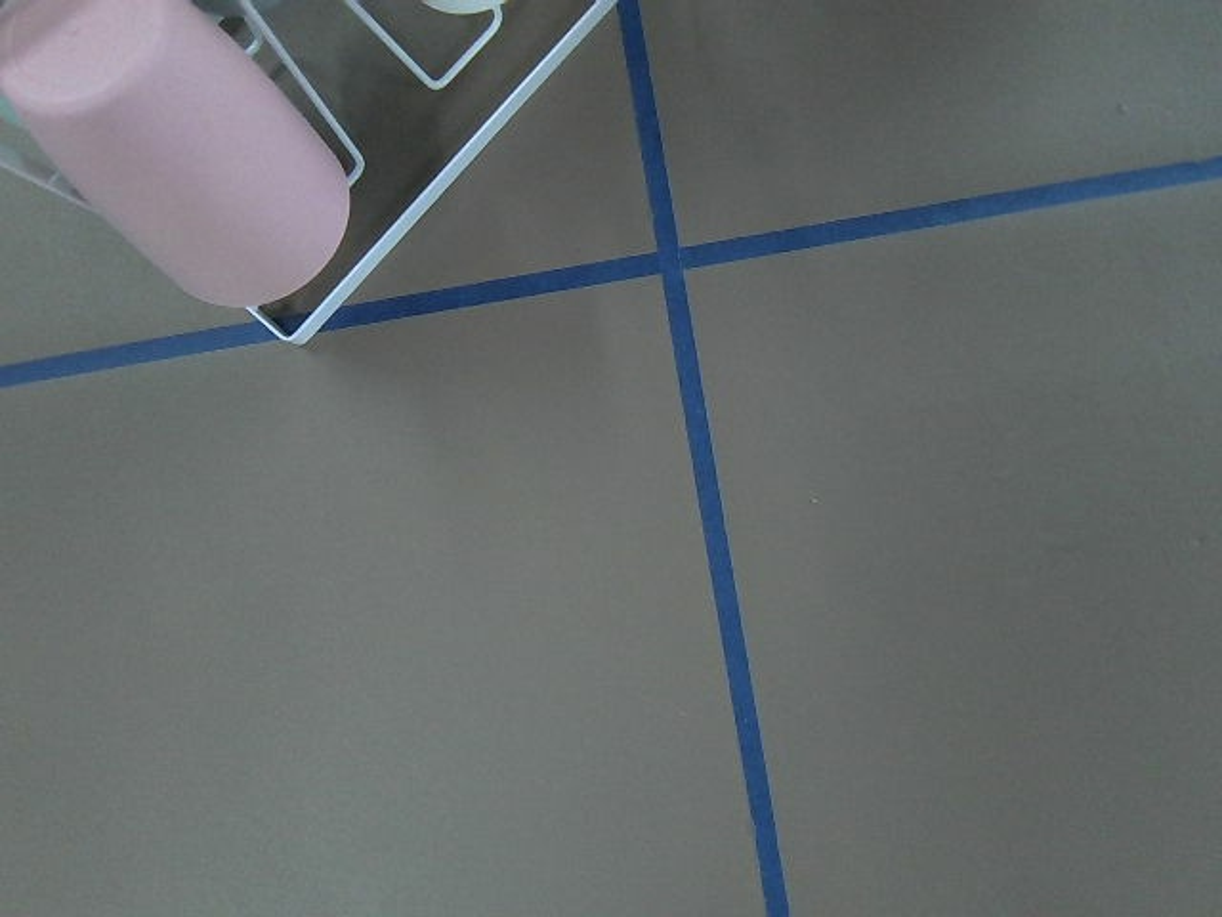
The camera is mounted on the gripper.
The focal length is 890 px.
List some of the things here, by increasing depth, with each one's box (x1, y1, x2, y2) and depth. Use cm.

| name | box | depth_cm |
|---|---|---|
| pink cup | [0, 0, 349, 306] | 25.5 |
| white wire dish rack | [0, 0, 615, 344] | 39.7 |

